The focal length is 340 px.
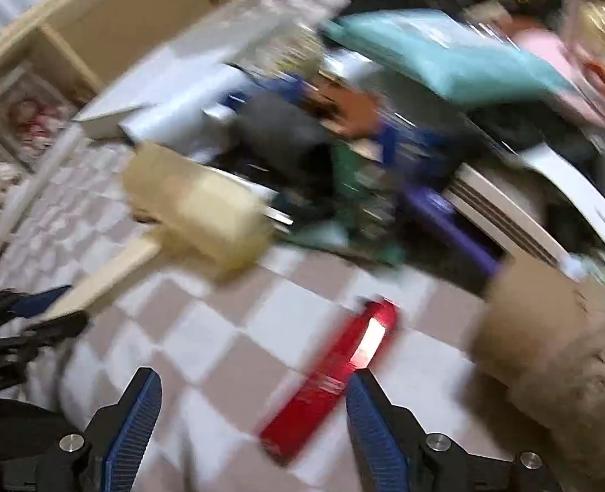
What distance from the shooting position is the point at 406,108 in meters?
0.18

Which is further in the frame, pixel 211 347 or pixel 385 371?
pixel 211 347

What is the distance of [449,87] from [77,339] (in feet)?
0.91

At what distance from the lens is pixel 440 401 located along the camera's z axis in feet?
0.37

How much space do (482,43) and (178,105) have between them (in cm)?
23.6

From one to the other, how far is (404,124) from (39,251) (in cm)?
41.4

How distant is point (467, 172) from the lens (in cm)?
13.0

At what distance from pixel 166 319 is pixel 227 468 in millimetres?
100

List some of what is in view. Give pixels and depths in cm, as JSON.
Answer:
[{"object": "red lighter", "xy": [327, 381], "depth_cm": 12.8}]

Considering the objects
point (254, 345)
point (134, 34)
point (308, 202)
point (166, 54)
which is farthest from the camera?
point (134, 34)

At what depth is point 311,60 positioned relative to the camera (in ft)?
1.06

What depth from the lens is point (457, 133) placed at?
0.16 metres

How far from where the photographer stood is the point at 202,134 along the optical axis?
273 mm

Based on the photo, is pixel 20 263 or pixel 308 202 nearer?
pixel 308 202

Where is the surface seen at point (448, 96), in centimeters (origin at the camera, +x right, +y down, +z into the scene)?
(6.6, -6.7, 13.3)

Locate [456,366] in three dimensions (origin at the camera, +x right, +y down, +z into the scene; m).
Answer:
(0.062, 0.045, 0.120)

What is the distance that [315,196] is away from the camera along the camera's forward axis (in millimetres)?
180

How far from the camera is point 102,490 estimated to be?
5.0 cm
